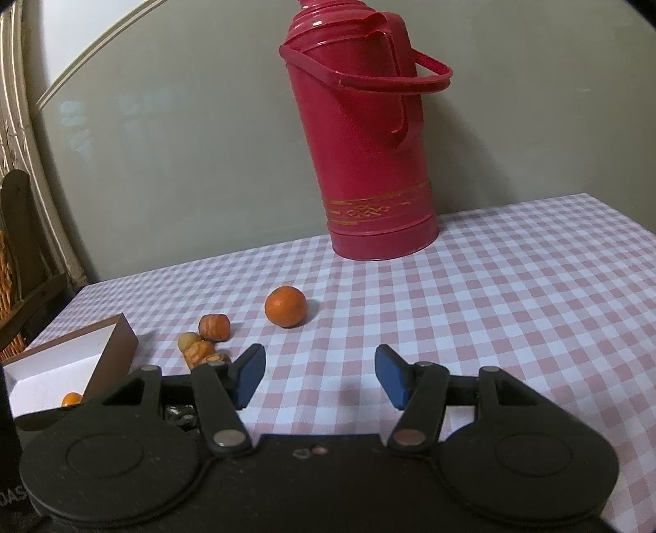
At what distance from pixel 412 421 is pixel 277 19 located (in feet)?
1.776

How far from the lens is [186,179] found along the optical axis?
517mm

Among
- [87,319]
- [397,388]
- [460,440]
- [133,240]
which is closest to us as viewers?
[460,440]

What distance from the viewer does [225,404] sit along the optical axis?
0.227 ft

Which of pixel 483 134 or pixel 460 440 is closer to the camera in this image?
pixel 460 440

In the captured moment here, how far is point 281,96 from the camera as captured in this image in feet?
1.388

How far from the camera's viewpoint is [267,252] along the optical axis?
49.4cm

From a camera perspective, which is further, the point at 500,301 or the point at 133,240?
the point at 133,240

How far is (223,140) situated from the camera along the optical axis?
47.2 cm

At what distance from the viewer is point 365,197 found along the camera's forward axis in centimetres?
34.0

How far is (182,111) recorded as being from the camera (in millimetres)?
453

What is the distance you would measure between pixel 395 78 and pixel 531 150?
1.072ft

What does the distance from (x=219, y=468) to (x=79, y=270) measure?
2.930ft

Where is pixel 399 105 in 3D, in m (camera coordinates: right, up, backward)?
(0.087, 0.185, -0.285)

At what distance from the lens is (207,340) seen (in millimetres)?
297

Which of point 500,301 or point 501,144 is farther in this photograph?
point 501,144

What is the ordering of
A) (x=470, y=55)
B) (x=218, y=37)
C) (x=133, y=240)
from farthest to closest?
(x=133, y=240) > (x=218, y=37) > (x=470, y=55)

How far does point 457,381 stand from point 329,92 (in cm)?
30.8

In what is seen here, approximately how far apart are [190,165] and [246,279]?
0.263 meters

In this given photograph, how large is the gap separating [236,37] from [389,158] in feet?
1.145

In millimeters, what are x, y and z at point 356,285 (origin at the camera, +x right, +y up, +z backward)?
(41, -10, -335)

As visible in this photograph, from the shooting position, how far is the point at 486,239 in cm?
34.7

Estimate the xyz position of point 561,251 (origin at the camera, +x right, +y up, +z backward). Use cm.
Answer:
(28.3, 3.0, -27.2)
